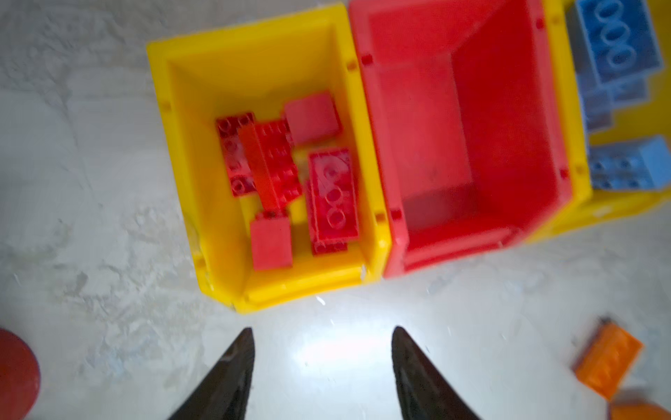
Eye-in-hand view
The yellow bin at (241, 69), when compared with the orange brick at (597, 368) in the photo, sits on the left.
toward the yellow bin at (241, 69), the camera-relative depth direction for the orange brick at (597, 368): closer
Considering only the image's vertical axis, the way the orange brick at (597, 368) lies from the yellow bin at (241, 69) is down.
